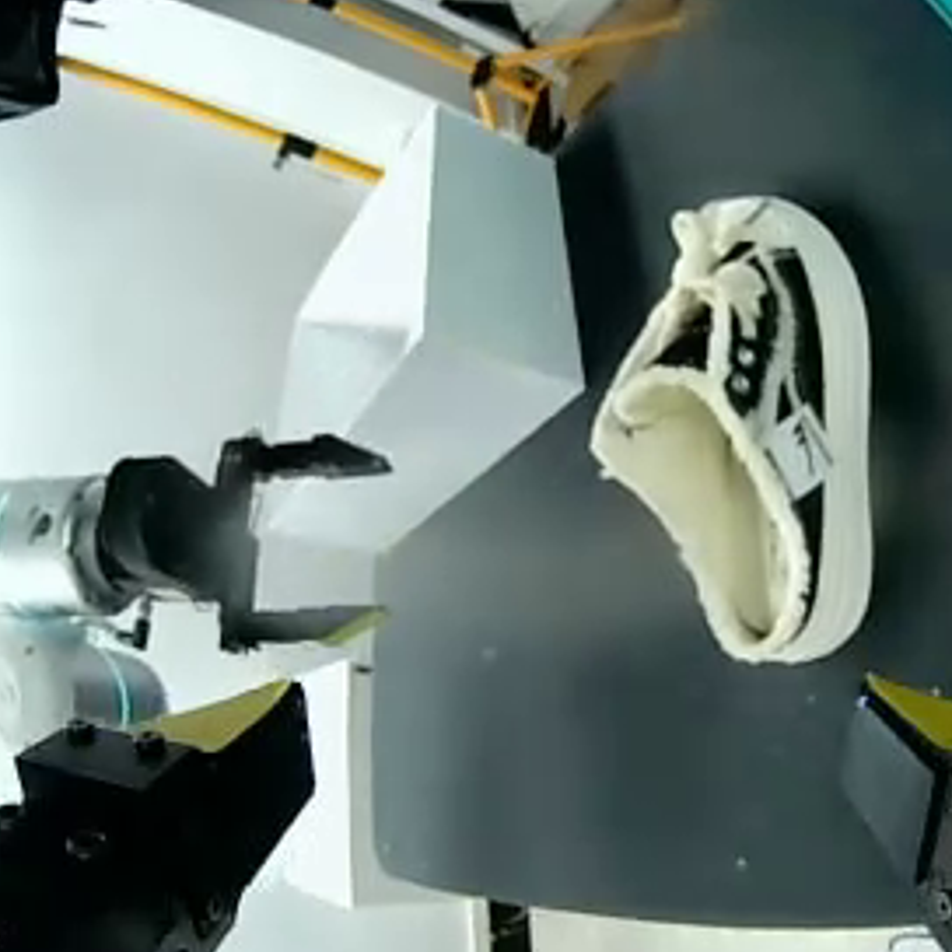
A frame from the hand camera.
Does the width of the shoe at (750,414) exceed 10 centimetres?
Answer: Yes.
